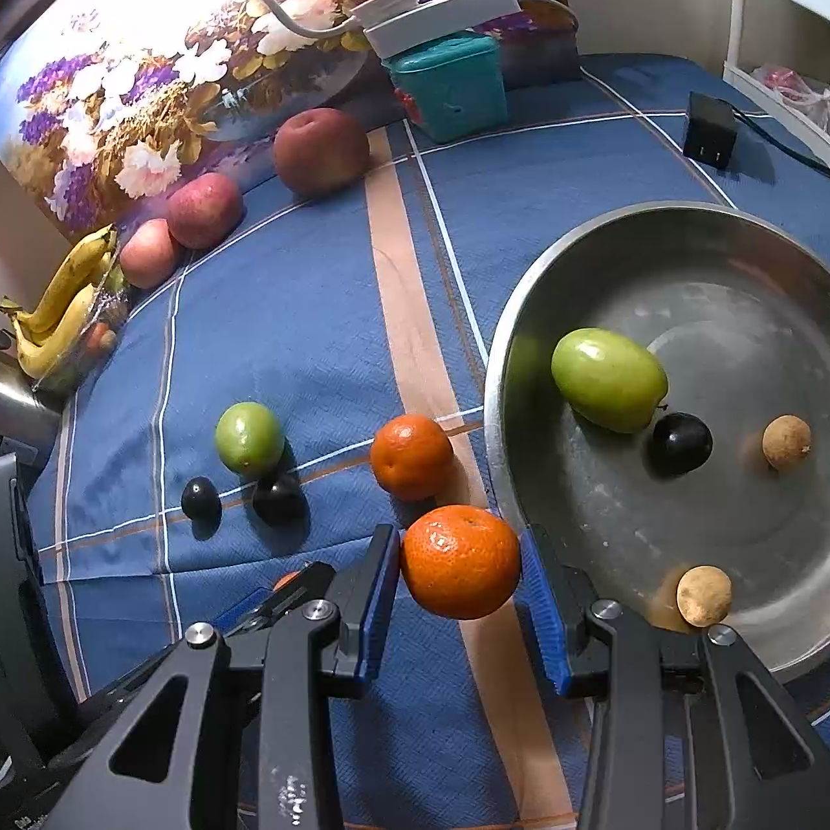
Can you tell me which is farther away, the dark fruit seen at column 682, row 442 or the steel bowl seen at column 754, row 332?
the steel bowl
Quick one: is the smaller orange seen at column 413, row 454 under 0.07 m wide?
yes
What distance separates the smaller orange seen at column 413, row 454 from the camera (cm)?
around 15.8 cm
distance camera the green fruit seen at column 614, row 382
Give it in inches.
around 5.6 in
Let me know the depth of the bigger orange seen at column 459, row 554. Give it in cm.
around 11.1 cm
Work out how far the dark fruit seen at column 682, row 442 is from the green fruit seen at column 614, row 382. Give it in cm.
around 4.0 cm
